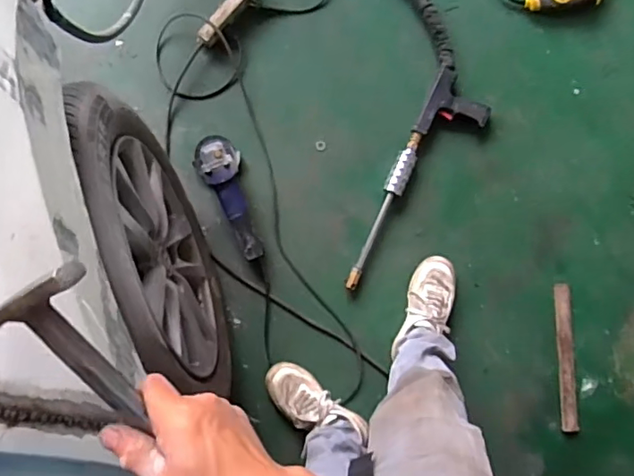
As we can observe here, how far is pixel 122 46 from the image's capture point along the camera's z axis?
131.6cm

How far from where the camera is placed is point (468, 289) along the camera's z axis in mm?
1295

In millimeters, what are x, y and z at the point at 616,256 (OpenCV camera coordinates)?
(722, 44, 1311)

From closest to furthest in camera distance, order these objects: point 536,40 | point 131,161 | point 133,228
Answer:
point 133,228
point 131,161
point 536,40

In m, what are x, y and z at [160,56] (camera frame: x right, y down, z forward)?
(-0.381, -0.440, 1.325)

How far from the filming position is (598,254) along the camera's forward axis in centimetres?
131.1

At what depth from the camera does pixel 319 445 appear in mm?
1065

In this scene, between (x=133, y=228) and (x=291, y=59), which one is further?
(x=291, y=59)

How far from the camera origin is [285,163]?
1290 mm

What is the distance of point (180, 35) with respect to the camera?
1316 mm

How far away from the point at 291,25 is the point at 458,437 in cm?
102.3

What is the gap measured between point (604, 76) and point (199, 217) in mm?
1095

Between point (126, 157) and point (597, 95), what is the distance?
3.906ft

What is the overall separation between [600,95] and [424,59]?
0.503 m

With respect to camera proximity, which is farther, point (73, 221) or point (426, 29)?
point (426, 29)

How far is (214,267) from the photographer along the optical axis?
1245 millimetres

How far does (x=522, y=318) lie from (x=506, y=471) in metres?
0.357

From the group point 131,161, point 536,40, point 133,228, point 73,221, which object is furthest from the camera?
point 536,40

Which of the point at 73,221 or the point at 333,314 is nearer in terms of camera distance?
the point at 73,221

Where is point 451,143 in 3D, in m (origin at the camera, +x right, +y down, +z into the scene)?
(0.324, -0.228, 1.316)

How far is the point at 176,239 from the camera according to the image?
1.062m

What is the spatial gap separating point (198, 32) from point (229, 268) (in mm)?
563

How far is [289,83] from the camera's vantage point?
1.301 meters
